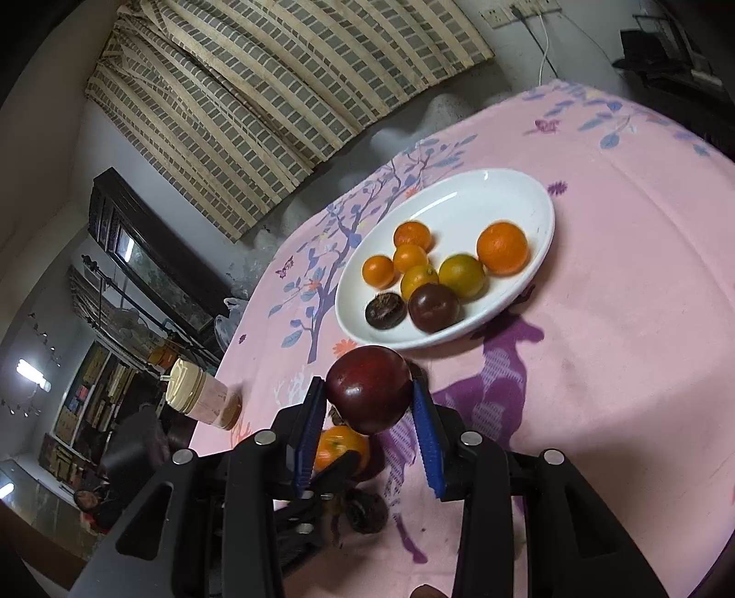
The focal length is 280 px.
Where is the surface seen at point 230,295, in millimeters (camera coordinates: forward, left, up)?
(1612, 863, 113)

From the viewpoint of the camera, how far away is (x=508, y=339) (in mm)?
190

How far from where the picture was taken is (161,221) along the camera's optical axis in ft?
4.291

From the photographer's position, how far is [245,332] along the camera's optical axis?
1.904 ft

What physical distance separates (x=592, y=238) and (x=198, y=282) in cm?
177.1

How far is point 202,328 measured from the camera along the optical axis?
1.699 m

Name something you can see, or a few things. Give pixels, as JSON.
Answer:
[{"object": "bright lamp", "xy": [33, 374]}, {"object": "worktop", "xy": [643, 322]}]

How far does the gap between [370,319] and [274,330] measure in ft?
0.870

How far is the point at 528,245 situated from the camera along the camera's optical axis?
0.219 meters

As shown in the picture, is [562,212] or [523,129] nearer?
[562,212]

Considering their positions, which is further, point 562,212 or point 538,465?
point 562,212

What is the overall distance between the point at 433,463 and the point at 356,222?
19.59 inches

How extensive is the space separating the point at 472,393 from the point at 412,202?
0.920 ft

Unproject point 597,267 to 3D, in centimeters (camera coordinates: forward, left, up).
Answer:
(16.2, -17.4, 3.5)

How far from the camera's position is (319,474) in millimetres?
157

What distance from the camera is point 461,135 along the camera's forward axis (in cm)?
48.0

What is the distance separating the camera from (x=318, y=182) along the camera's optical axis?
1.116m

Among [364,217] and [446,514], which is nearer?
[446,514]
